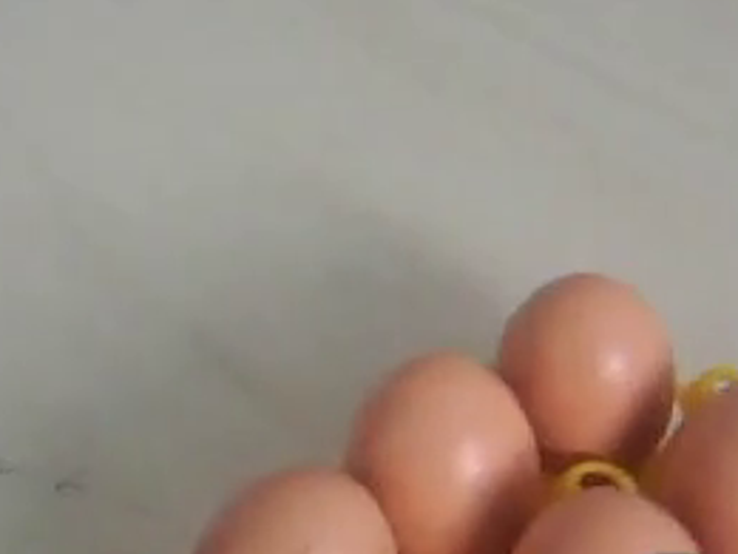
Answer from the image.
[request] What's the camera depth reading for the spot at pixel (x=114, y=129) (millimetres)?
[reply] 478mm
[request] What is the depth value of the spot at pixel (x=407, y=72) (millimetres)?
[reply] 498mm
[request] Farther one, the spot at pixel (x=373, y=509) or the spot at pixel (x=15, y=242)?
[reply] the spot at pixel (x=15, y=242)
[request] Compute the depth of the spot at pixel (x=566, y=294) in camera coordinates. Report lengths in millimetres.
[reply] 319mm
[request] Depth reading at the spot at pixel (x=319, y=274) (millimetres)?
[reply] 425mm
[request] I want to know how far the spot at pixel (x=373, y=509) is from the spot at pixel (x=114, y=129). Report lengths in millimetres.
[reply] 235mm
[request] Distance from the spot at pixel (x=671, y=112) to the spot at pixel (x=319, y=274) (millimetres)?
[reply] 141mm
